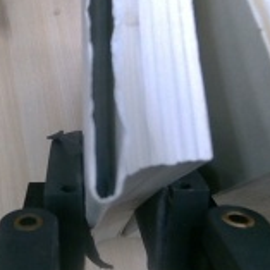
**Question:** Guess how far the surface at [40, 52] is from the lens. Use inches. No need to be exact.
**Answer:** ~11 inches

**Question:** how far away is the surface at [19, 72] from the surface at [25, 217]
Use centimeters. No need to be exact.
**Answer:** ~23 centimeters

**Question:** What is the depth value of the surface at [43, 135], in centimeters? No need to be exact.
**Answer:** ~27 centimeters

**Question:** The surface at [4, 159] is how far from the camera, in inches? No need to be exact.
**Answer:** ~10 inches

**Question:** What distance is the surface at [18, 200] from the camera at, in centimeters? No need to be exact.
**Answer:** ~25 centimeters

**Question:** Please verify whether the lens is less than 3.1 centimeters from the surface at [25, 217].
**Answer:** no

